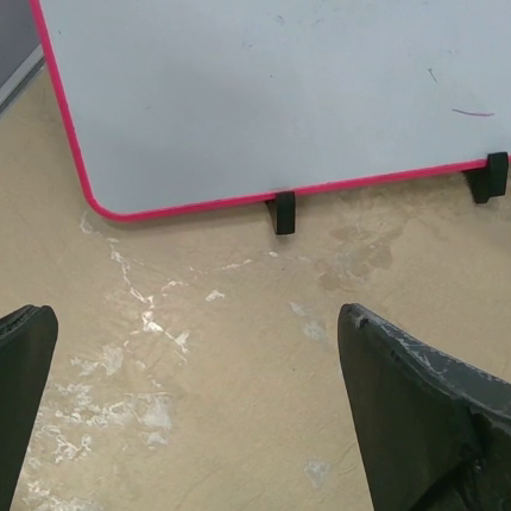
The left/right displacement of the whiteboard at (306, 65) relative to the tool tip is 2.4 inches to the right.
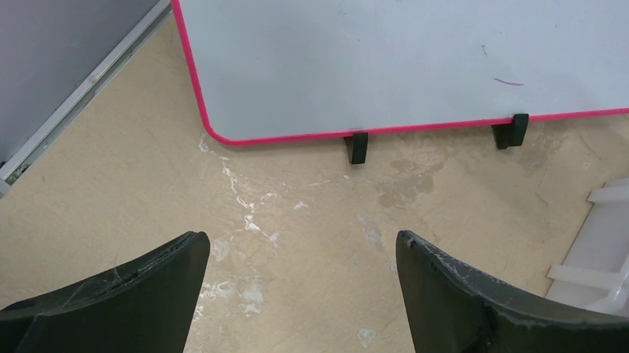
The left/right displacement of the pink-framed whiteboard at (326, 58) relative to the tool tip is 0.6 inches to the right.
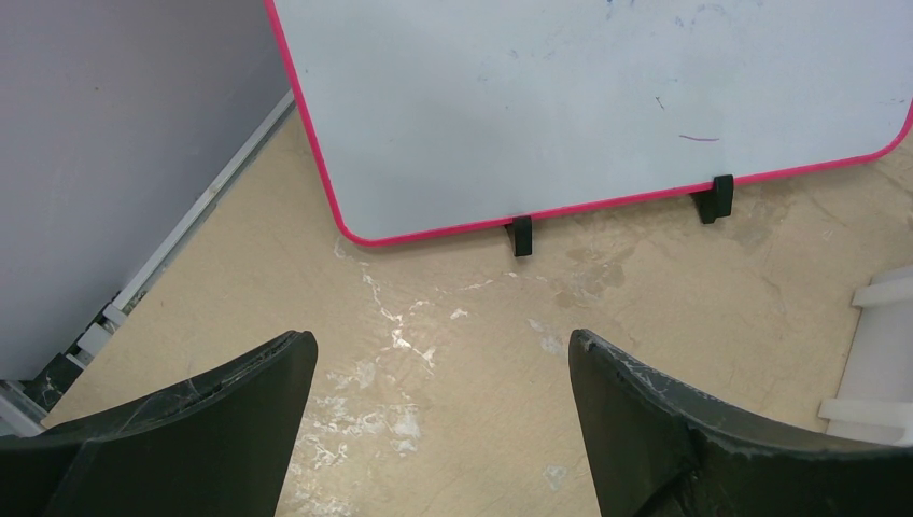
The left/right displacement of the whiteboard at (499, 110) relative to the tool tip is 1.2 inches to the right.
